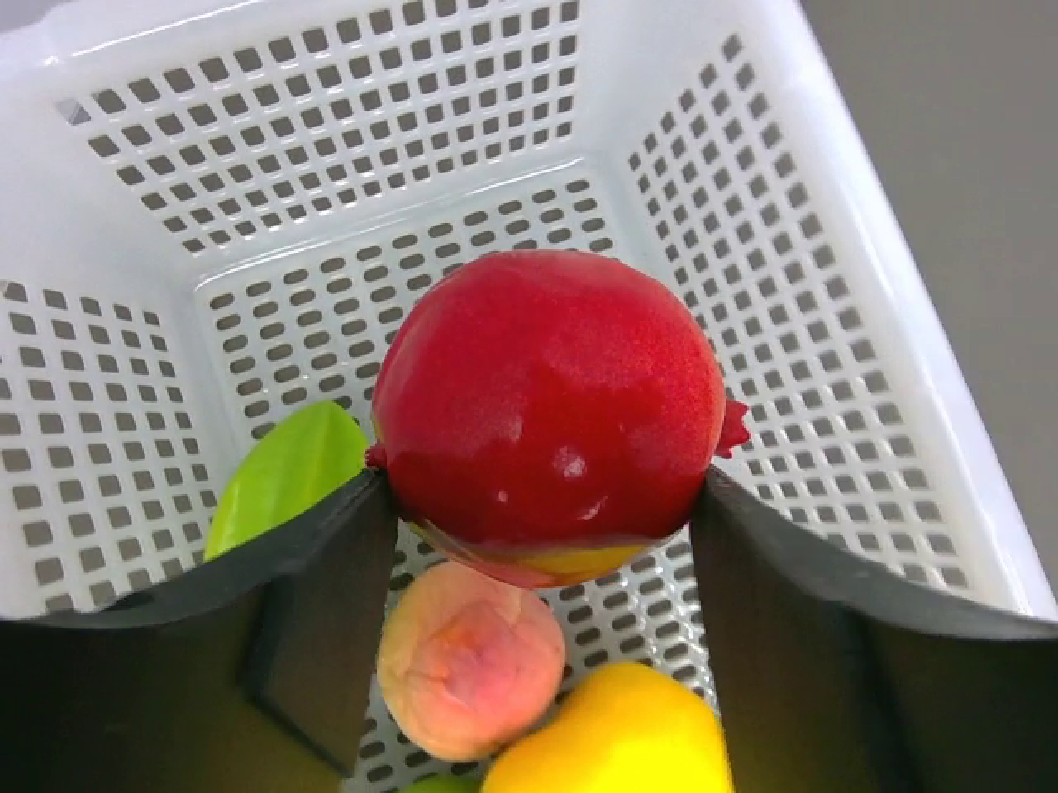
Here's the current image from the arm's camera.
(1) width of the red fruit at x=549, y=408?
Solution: About 7.1 cm.
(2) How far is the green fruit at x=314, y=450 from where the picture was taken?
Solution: About 22.4 cm.
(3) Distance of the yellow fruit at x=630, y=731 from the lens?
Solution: About 20.2 cm.
